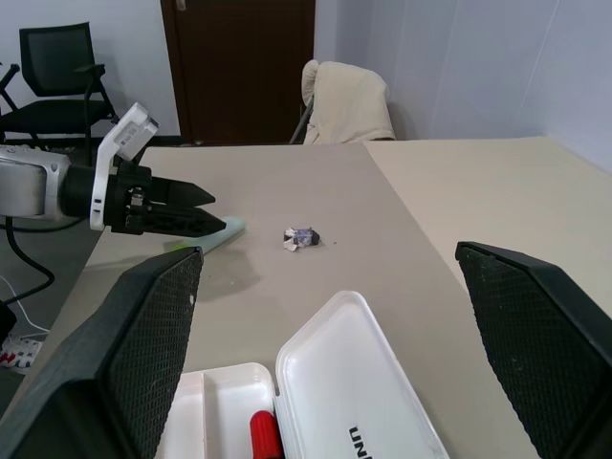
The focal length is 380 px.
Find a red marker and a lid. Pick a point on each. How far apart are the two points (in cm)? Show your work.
Red marker: at (264, 429), depth ≈ 23.7 cm
Lid: at (349, 404), depth ≈ 22.2 cm
Offset in the image plane ≈ 5.7 cm
Depth offset = 23.7 − 22.2 = 1.5 cm
Distance = √(offset in the image plane² + depth offset²) = √(5.7² + 1.5²) = 5.9 cm
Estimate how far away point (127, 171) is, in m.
0.322
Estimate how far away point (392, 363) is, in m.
0.210
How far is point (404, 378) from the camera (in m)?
0.201
